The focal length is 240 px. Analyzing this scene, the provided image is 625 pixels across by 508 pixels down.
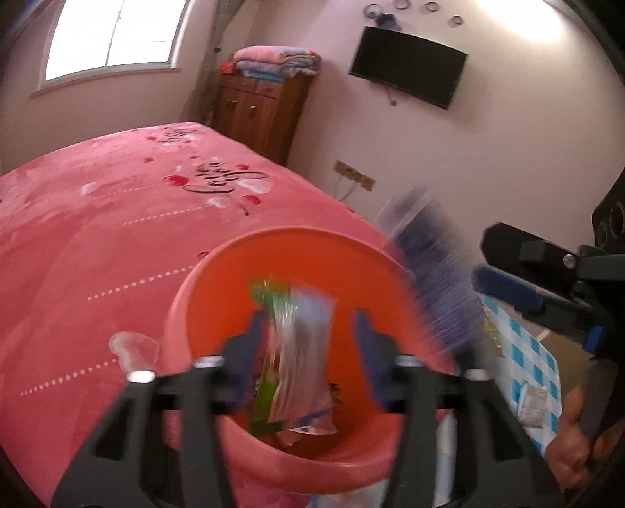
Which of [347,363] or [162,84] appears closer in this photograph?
[347,363]

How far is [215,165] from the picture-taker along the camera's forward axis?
80.6 centimetres

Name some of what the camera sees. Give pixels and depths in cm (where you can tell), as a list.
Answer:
- bright window (113,34)
- wall-mounted TV (408,67): 103.1 cm
- pink bedspread (117,242): 41.6 cm
- wooden cabinet (258,113): 164.7 cm

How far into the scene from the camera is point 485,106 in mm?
904

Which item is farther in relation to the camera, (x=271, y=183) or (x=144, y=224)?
(x=271, y=183)

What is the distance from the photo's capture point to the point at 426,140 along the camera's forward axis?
1257mm

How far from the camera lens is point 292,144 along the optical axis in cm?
192.3

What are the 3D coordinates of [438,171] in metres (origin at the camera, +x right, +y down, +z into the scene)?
(0.818, -0.525, 1.287)

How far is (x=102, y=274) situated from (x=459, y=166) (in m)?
1.681

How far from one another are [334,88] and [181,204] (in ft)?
5.054

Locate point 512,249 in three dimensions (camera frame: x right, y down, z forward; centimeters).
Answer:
(8.3, -0.2, 7.1)

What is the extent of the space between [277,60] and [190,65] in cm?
113.8

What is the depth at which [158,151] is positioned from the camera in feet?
2.656

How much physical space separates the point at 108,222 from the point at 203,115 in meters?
2.179

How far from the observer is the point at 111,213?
46.8 cm

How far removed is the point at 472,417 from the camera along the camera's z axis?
0.153ft

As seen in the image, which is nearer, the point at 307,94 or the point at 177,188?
the point at 177,188

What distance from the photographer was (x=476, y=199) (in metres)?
1.184
